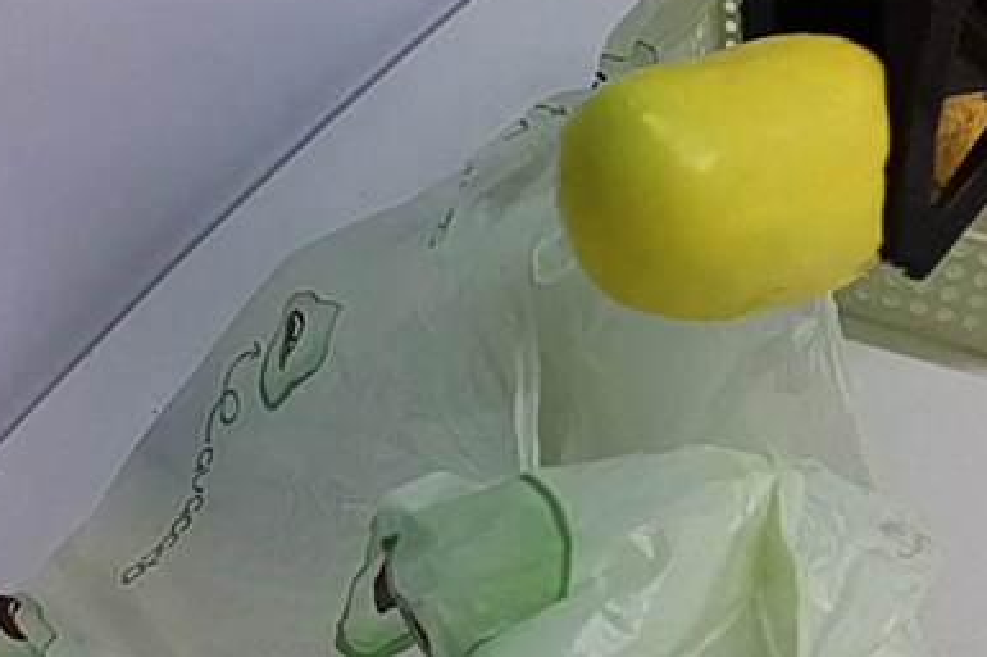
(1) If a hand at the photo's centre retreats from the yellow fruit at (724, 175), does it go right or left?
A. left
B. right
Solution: A.
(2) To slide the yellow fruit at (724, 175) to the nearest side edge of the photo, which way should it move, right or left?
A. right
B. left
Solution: A.
